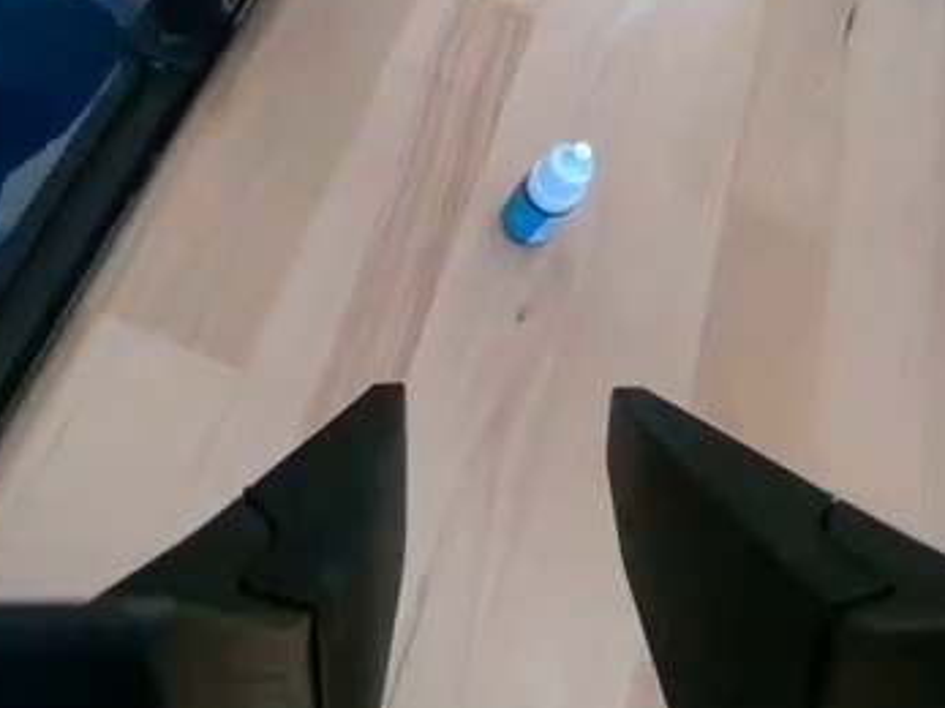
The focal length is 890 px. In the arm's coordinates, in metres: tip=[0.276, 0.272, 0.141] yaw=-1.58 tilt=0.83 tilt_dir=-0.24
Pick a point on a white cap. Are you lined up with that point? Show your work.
White cap: at (562, 172)
Where the gripper would land if it went straight down: (337, 575)
Error right in the picture: about 0.059 m
Error up in the picture: about 0.117 m
Picture right, in the arm's axes = (cos(yaw), sin(yaw)) = (cos(-1.58), sin(-1.58)) = (-0.009, -1.000)
Picture up, in the arm's axes = (-sin(yaw), cos(yaw)) = (1.000, -0.009)
Move = error right * picture right + error up * picture up = 0.059 * (-0.009, -1.000) + 0.117 * (1.000, -0.009) = (0.116, -0.060) m
Target = tip + move = (0.276, 0.272) + (0.116, -0.060) = (0.392, 0.212) m
Distance to move = sqrt(0.116^2 + (-0.060)^2) = 0.131 m
Lined up (within 0.02 m)? 0.131 >= 0.02, so no
